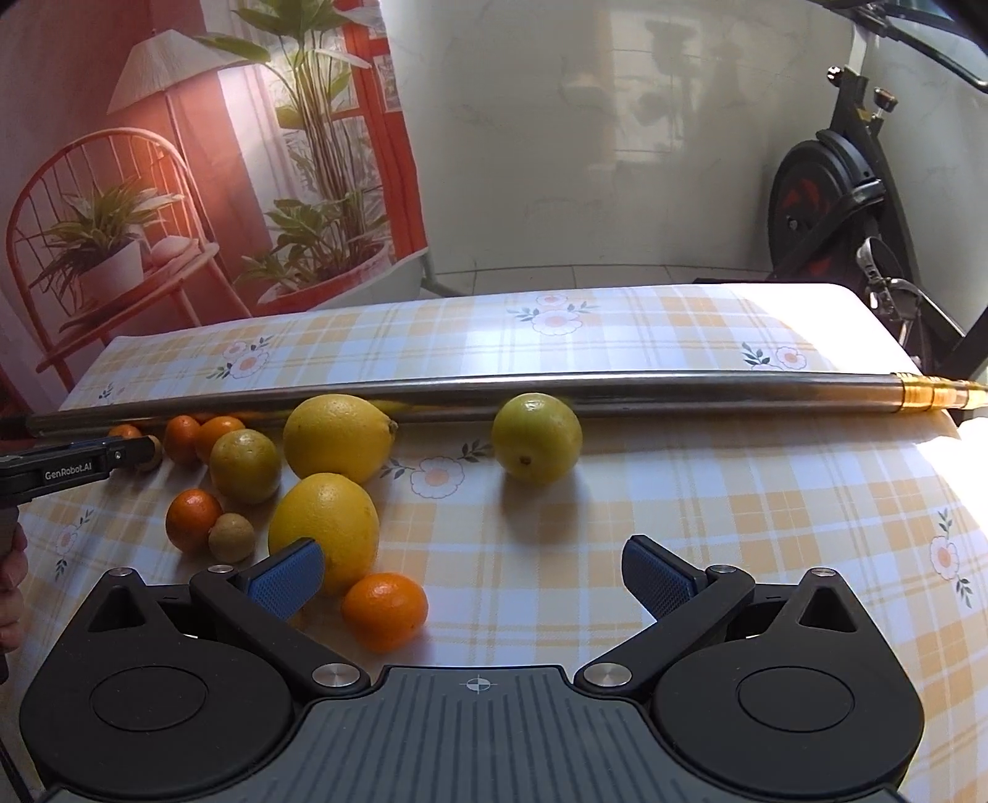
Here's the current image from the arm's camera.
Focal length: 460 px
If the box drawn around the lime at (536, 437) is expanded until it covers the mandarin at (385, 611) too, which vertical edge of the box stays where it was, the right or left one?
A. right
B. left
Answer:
A
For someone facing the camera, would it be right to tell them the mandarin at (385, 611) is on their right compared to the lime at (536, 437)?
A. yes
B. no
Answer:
A
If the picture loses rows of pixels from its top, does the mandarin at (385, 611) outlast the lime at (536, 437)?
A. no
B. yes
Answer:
B
